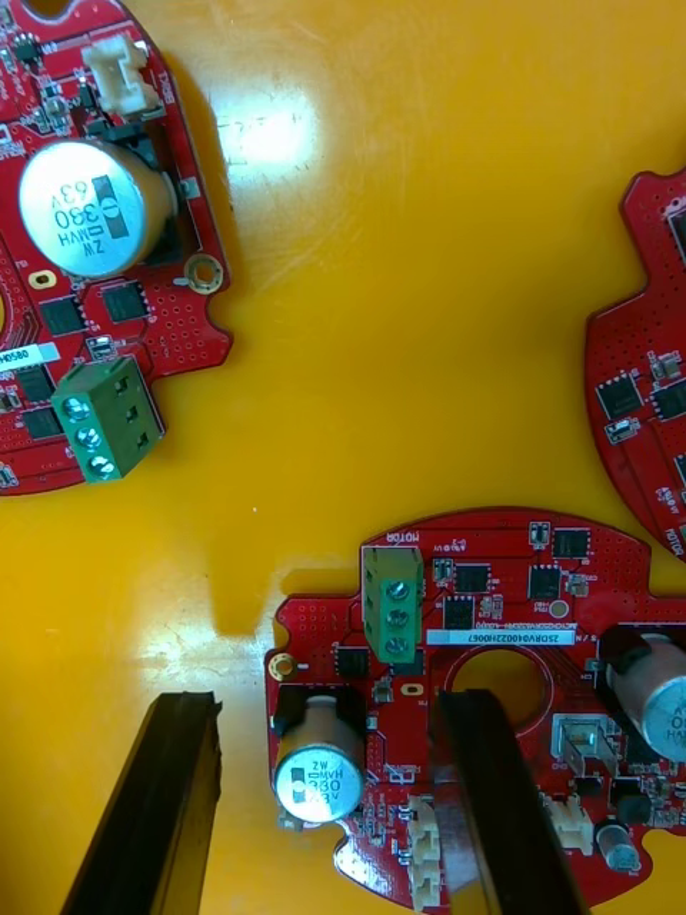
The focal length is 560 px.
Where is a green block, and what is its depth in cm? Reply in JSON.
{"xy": [107, 421], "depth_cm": 8.5}
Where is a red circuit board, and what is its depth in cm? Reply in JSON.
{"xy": [615, 574], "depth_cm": 10.5}
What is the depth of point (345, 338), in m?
0.096
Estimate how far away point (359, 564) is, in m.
0.109
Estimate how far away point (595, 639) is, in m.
0.108
